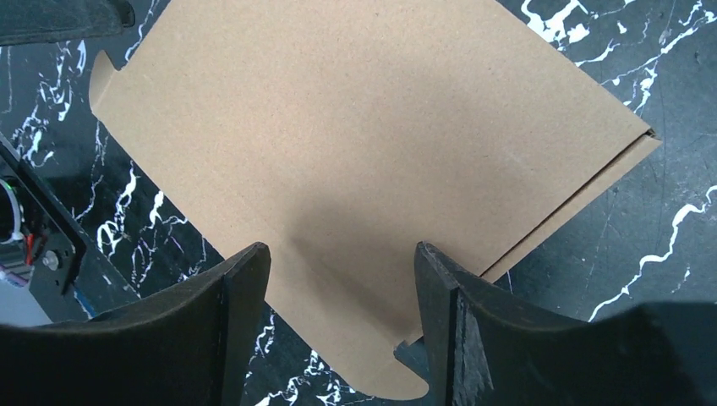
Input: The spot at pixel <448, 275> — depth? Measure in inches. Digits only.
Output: 4.1
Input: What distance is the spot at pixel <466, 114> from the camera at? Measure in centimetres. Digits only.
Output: 14.4
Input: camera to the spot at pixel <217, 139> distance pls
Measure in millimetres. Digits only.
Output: 176
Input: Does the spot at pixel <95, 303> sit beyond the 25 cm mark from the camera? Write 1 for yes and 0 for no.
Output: 1
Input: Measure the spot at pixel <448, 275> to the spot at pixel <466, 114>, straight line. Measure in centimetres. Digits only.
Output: 7.1
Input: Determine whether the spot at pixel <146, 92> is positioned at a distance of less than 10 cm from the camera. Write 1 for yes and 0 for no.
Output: 0
